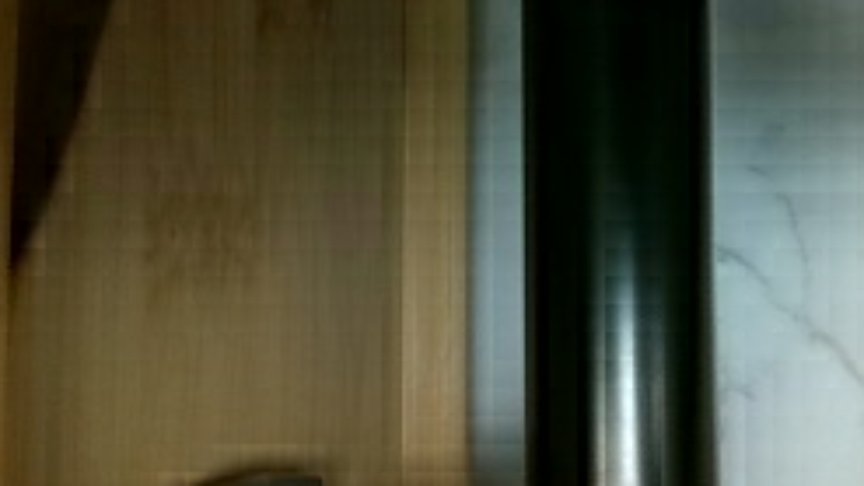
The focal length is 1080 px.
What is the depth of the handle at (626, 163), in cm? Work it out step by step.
True size ≈ 2.0 cm
Edge pixels: (527, 165), (709, 163)
Size in pixels = sqrt((709 - 527)^2 + (165 - 163)^2) = 182 px
Depth = focal length * true size / size in pixels = 1080 * 2.0 / 182 = 11.9 cm
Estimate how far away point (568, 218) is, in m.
0.116
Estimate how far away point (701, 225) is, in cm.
12.0
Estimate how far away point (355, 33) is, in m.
0.171
